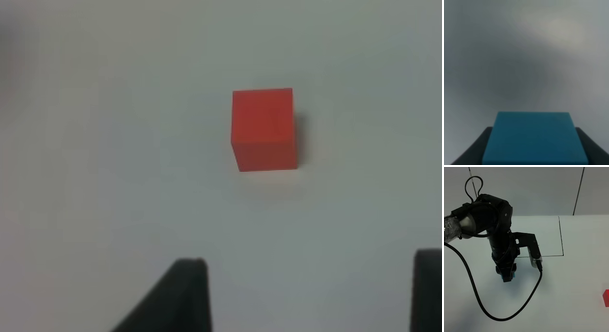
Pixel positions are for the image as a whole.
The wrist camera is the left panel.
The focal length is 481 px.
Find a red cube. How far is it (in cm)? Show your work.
Pixel: (264, 128)
Edges: (261, 89), (265, 170)
Size in the image = √((265 - 261)² + (170 - 89)²) = 81 px
True size ≈ 6.3 cm
Distance = focal length × true size / size in the image = 481 × 6.3 / 81 = 37.4 cm
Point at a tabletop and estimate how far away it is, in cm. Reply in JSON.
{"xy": [439, 95], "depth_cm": 40.7}
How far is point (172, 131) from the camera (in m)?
0.405
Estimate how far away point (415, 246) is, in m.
0.340
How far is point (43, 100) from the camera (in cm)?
43.1
